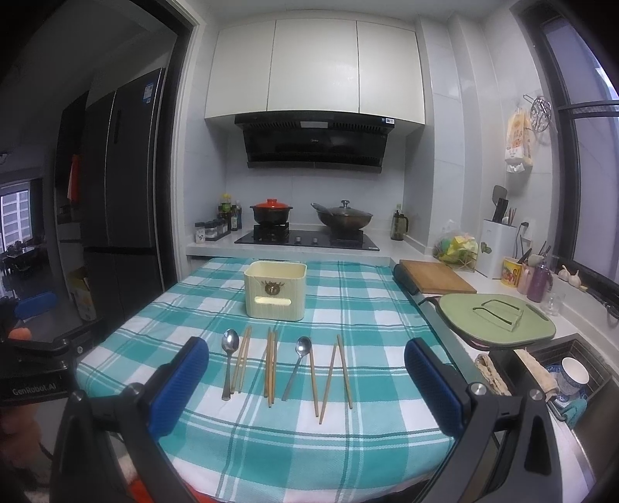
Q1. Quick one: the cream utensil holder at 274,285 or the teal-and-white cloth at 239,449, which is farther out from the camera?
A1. the cream utensil holder

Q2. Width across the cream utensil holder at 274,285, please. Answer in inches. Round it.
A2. roughly 6 inches

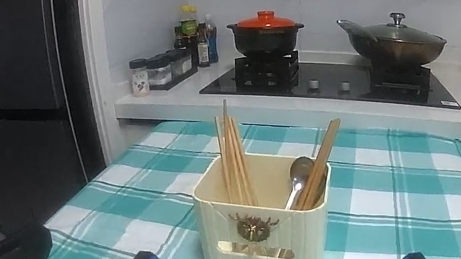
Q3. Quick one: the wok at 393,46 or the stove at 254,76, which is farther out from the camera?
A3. the stove

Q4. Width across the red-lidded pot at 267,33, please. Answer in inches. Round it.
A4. roughly 8 inches

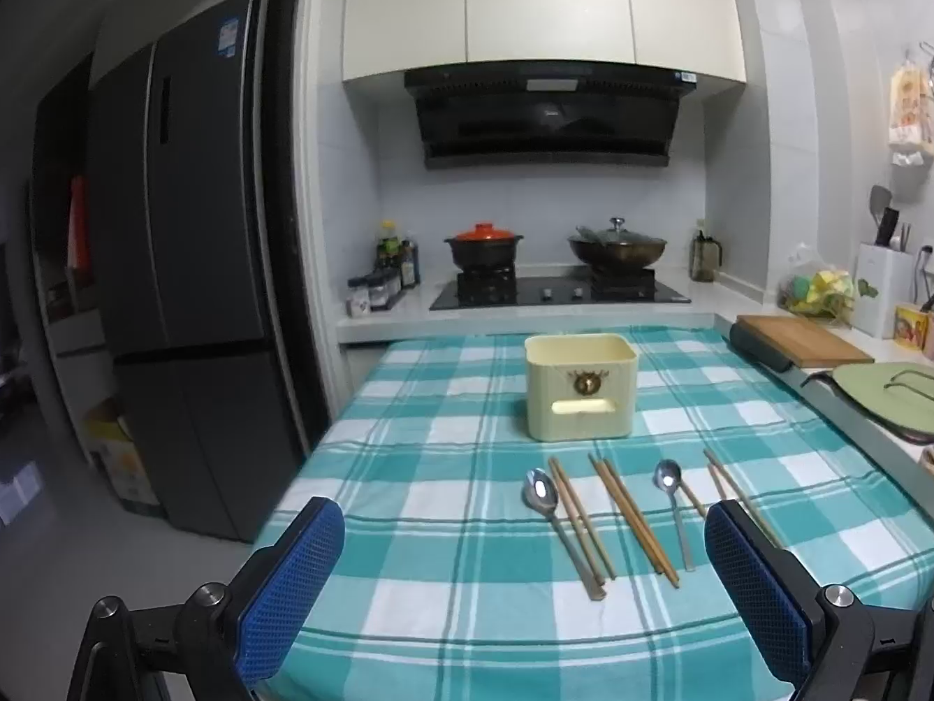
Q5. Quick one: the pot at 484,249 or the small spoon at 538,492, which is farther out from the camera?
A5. the pot

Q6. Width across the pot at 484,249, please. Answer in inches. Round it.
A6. roughly 8 inches

